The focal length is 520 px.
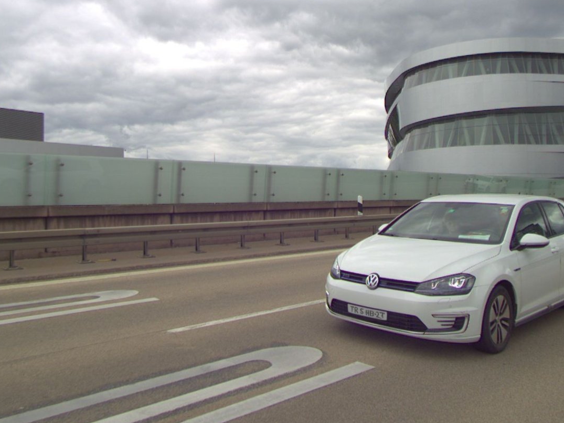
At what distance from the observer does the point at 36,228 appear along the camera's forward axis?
9983 mm

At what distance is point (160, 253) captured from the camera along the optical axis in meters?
10.9

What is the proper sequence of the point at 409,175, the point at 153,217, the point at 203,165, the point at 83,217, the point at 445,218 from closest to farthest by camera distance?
1. the point at 445,218
2. the point at 83,217
3. the point at 153,217
4. the point at 203,165
5. the point at 409,175

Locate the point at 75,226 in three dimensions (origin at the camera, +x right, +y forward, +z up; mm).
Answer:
(-3732, 9163, -272)

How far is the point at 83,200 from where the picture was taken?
34.8ft

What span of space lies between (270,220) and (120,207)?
11.7 ft

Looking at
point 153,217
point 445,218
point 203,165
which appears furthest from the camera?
point 203,165

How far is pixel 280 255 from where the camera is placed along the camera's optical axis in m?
11.5

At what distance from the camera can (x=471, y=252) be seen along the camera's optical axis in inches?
204

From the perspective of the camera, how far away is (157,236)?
1043 centimetres

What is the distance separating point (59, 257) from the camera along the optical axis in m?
9.92

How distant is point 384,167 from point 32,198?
1190cm

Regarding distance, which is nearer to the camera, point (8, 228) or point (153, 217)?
point (8, 228)

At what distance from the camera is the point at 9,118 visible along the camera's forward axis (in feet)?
223

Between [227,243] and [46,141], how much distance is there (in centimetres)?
5980

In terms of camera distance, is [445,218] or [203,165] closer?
[445,218]

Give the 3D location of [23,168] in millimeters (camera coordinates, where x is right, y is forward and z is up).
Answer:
(-5038, 9743, 807)

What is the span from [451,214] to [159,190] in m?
6.91

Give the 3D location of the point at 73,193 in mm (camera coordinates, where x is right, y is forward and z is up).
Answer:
(-4337, 10500, 352)

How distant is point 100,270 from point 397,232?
538cm

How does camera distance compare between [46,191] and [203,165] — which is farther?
[203,165]

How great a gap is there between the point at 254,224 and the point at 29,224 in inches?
194

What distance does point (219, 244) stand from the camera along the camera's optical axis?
41.4 ft
